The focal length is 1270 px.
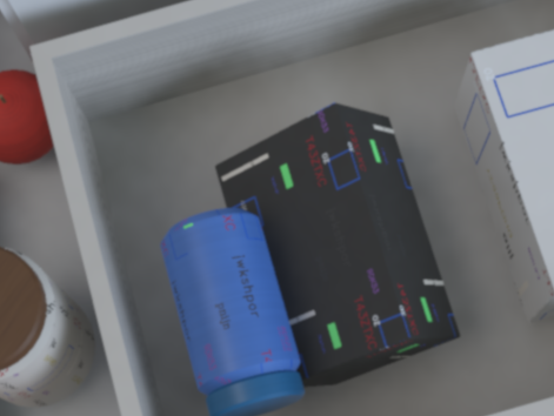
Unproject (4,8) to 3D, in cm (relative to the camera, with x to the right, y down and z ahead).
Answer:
(-16.9, -12.3, 78.6)

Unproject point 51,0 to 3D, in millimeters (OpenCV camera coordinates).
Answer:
(-139, -128, 785)

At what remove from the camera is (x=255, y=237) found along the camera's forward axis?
75.2 centimetres

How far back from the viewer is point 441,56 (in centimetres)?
88.4

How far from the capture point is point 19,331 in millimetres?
698

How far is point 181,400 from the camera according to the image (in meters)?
0.828

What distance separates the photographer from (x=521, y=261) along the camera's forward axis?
0.801m

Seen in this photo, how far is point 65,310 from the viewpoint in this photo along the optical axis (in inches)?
29.56

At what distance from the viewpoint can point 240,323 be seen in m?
0.724

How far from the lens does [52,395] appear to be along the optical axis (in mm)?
804

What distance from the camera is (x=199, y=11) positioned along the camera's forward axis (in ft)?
2.542
